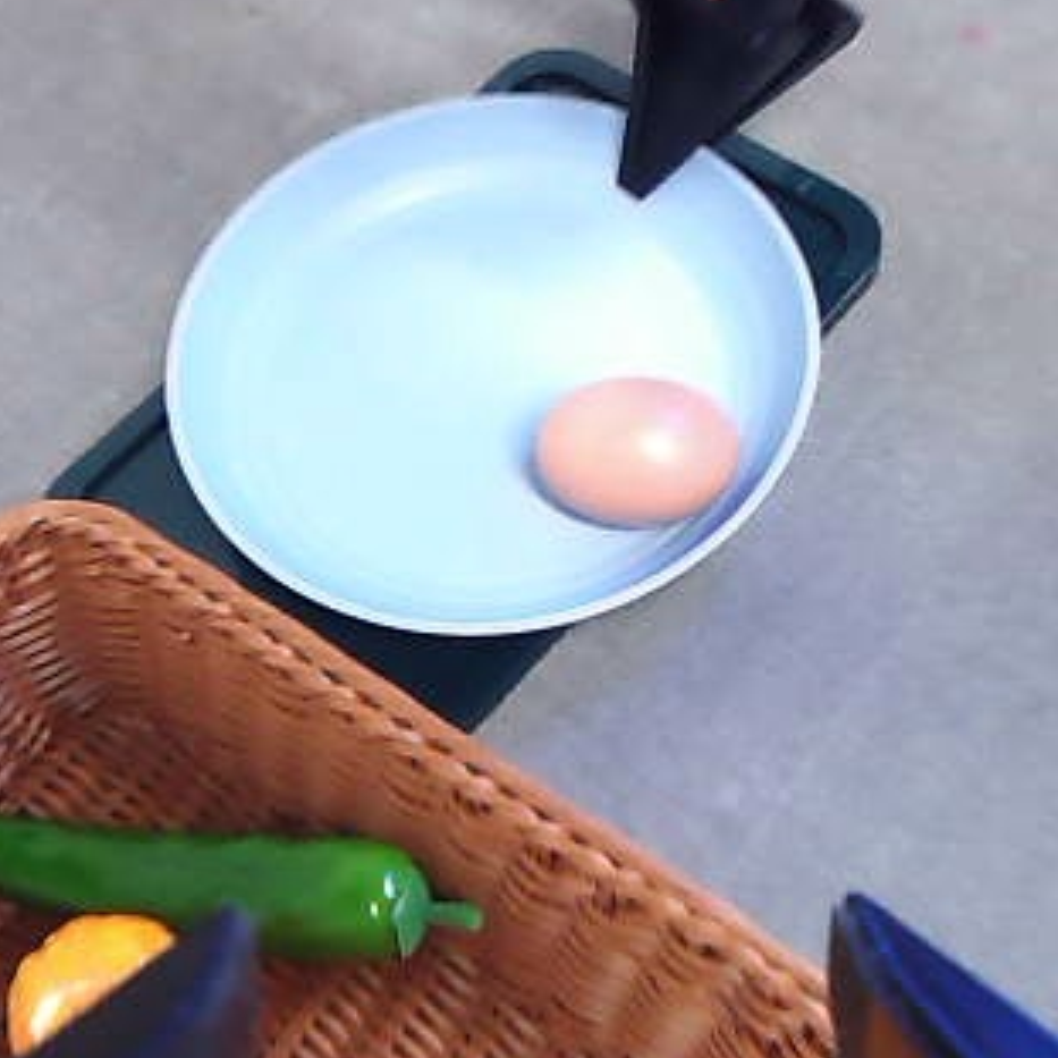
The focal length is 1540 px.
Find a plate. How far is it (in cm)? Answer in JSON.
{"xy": [447, 267], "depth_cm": 54.6}
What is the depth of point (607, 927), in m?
0.380
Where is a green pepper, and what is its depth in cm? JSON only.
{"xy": [328, 896], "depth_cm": 39.3}
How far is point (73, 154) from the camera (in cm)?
59.8
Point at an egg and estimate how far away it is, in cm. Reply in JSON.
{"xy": [631, 450], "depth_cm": 46.3}
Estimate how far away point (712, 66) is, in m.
0.494
